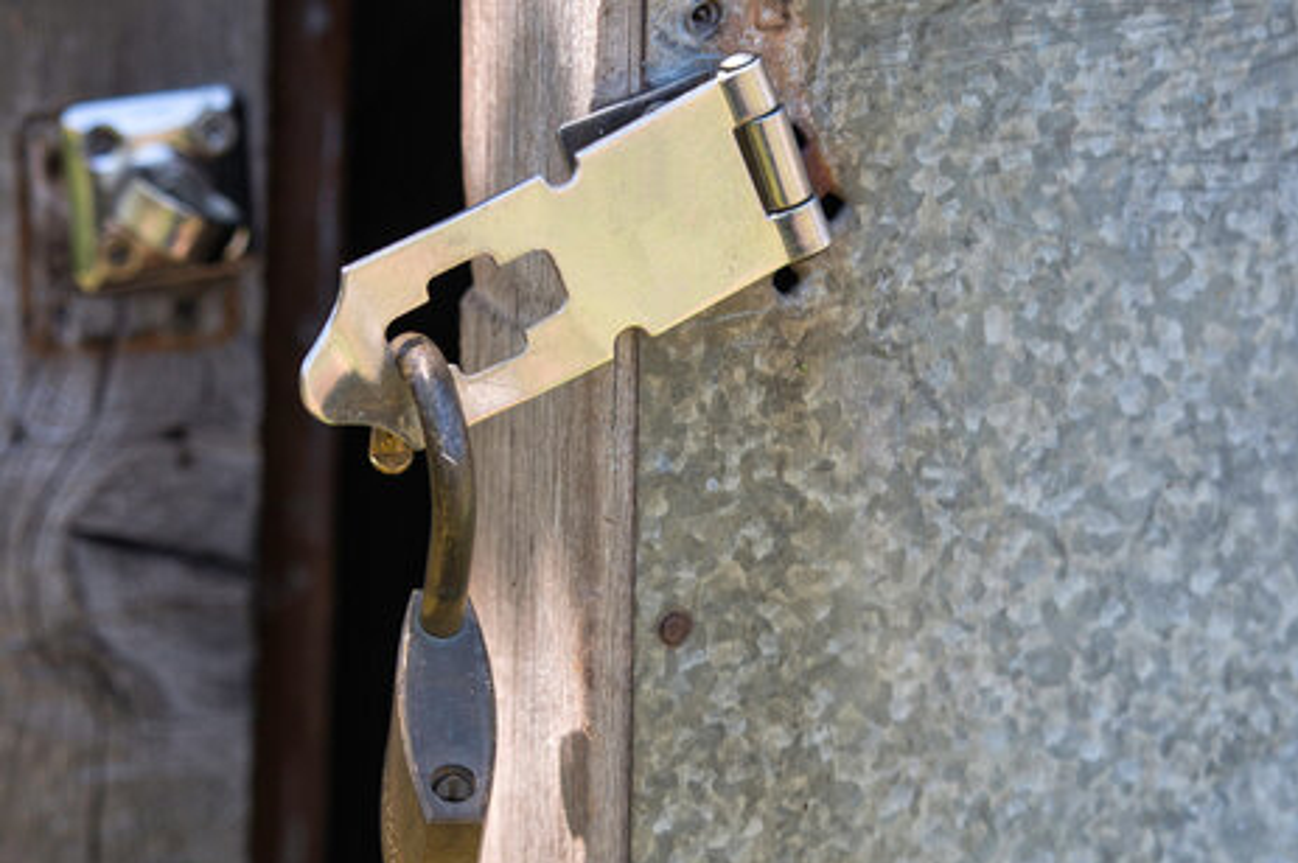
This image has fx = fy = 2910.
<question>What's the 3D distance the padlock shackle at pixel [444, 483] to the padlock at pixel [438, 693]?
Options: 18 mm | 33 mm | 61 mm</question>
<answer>33 mm</answer>
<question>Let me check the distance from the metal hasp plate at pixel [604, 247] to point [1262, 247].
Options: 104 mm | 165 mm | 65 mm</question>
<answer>104 mm</answer>
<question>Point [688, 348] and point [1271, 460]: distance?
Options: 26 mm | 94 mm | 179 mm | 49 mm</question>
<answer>94 mm</answer>
